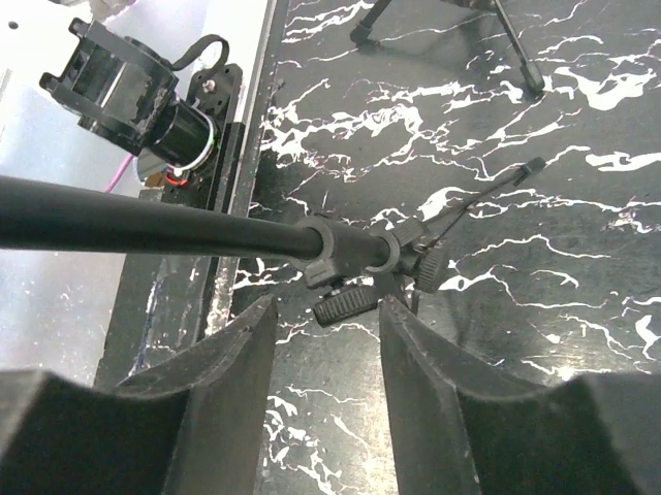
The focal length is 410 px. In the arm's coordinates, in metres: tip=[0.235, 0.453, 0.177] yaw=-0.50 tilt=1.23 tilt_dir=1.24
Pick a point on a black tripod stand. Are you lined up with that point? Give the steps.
Black tripod stand: pixel (362, 33)
Going straight down, the gripper lands at: (422, 346)
Offset right in the image: about -0.032 m
Offset up in the image: about 0.281 m
Image right, in the arm's axes = (cos(yaw), sin(yaw)) = (cos(-0.50), sin(-0.50)) = (0.878, -0.479)
Image up, in the arm's axes = (-sin(yaw), cos(yaw)) = (0.479, 0.878)
Move = offset right * image right + offset up * image up = -0.032 * (0.878, -0.479) + 0.281 * (0.479, 0.878) = (0.107, 0.262) m
Goal = tip + move = (0.235, 0.453) + (0.107, 0.262) = (0.342, 0.715) m
Distance to move = sqrt(0.107^2 + 0.262^2) = 0.283 m
Lined up (within 0.02 m)? 0.283 >= 0.02, so no
